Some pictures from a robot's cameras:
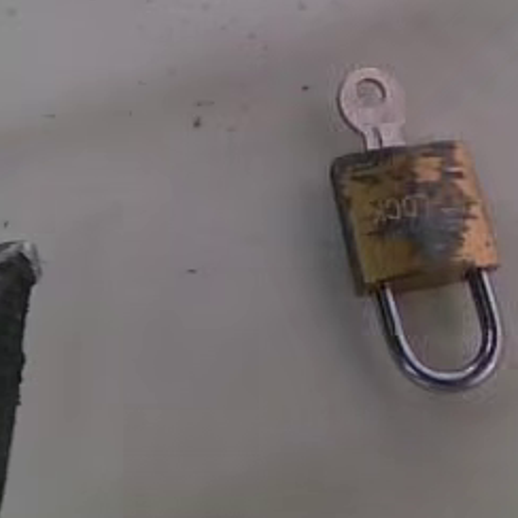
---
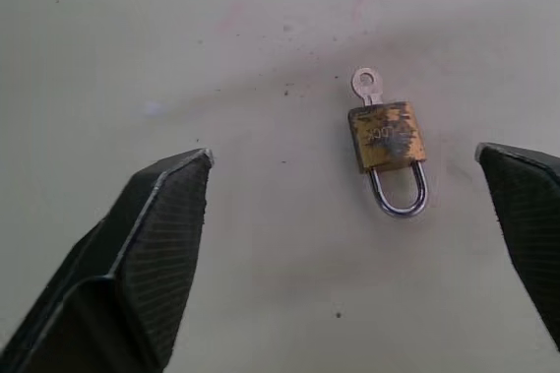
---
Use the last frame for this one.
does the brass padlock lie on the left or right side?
right
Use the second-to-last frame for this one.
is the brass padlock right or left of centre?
right
